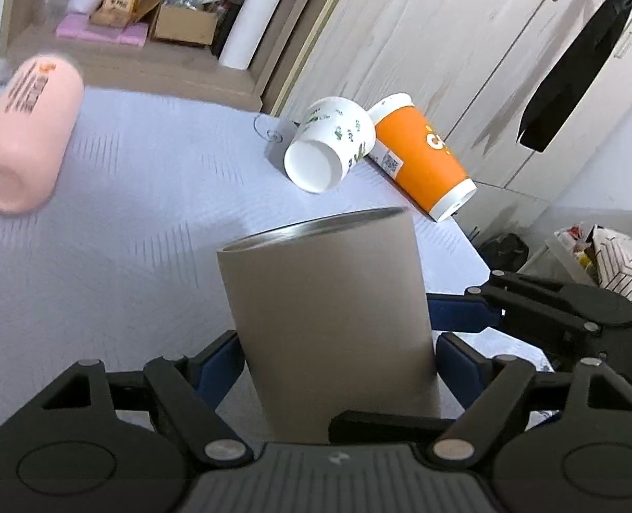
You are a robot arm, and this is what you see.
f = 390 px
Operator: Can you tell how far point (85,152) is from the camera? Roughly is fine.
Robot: 24 centimeters
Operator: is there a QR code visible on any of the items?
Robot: Yes, there's one on the orange and white paper cup.
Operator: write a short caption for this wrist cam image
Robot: A robot gripper closes around a beige cup on a cloth-covered table, with other items nearby.
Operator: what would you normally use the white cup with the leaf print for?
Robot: Holding drinks
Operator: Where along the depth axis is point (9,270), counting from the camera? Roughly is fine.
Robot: 16 centimeters
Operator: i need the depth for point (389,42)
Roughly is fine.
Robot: 57 centimeters
